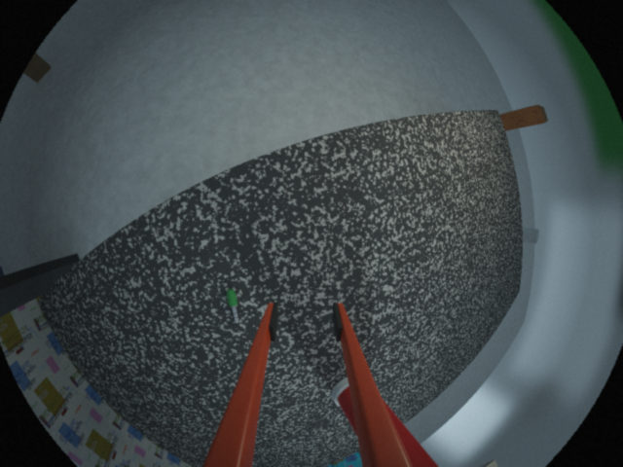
what is distance of the spot at pixel (144, 310) to the camera
(in cm)
=> 22.6
How far is the plug @ (233, 302) from where the picture was taken? (in cm)
=> 25.6
Estimate depth: the spot at pixel (344, 147). (in cm)
=> 29.8
the depth at the spot at pixel (184, 173)? (in cm)
=> 77.2
